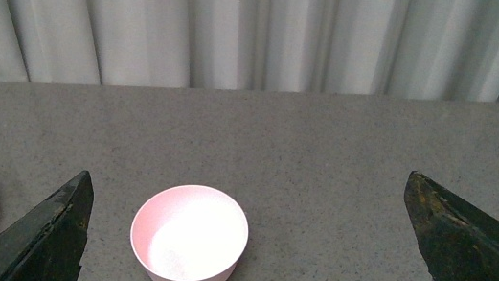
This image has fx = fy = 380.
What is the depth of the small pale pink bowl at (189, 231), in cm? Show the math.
Real size ~ 12.2 cm
Edges: (150, 276), (229, 197)
Size in pixels = sqrt((229 - 150)**2 + (276 - 197)**2) = 112 px
Depth = focal length * real size / size in pixels = 380 * 12.2 / 112 = 41.4 cm
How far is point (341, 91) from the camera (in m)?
0.767
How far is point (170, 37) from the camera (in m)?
0.698
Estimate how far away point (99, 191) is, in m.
0.507
